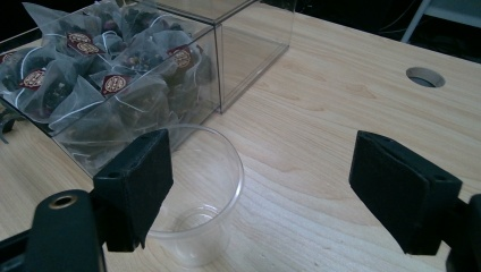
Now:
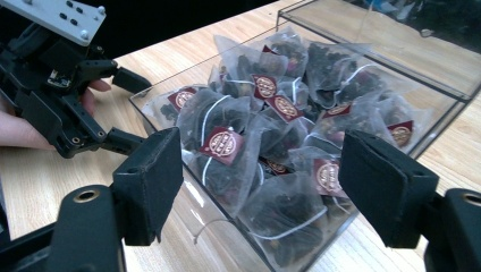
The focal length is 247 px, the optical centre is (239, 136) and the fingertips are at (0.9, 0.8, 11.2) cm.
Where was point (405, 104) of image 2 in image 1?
[185, 36]
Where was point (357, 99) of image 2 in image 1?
[139, 33]
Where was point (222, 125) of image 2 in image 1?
[38, 67]
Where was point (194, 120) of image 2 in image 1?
[13, 67]
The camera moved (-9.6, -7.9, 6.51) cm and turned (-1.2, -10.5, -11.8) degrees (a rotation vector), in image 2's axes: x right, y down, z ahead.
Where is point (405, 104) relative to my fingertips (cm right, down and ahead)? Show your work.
Same point in image 1: (185, 36)
Lens distortion: small
Without the rotation = (185, 36) rotated by (1.2, 10.5, 11.8) degrees = (252, 27)
Parallax in x = 252 - 405 = -153 px
Pixels from centre = 252 - 239 = 13 px
Depth = (focal length · move right - pixels from centre · move ahead) / parallax = (247 · (-9.6) - 13 · 6.51) / (-153) = (-2371.2 - 84.63) / (-153) = -2455.83 / (-153) = 16.1 cm
Right of the camera ≈ 11.0 cm
Down from the camera ≈ -2.1 cm
From the fingertips = (right, down, depth) - fingertips = (11.0, -2.1, 16.1) - (0.9, 0.8, 11.2) = (10.1, -2.9, 4.9) cm
If I closed now, would that point be between the fingertips? no
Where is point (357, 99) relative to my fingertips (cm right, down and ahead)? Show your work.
Same point in image 1: (139, 33)
Lens distortion: small
Without the rotation = (139, 33) rotated by (1.2, 10.5, 11.8) degrees = (210, 19)
Parallax in x = 210 - 357 = -147 px
Pixels from centre = 210 - 239 = -29 px
Depth = (focal length · move right - pixels from centre · move ahead) / parallax = (247 · (-9.6) - (-29) · 6.51) / (-147) = (-2371.2 - (-188.79)) / (-147) = -2182.41 / (-147) = 14.8 cm
Right of the camera = (x - centre x) · depth / focal length = (357 - 239) · 14.8 / 247 = 7.1 cm
Down from the camera = (y - centre y) · depth / focal length = (99 - 136) · 14.8 / 247 = -2.2 cm
From the fingertips = (right, down, depth) - fingertips = (7.1, -2.2, 14.8) - (0.9, 0.8, 11.2) = (6.2, -3.0, 3.6) cm
If I closed now, would that point be between the fingertips? no
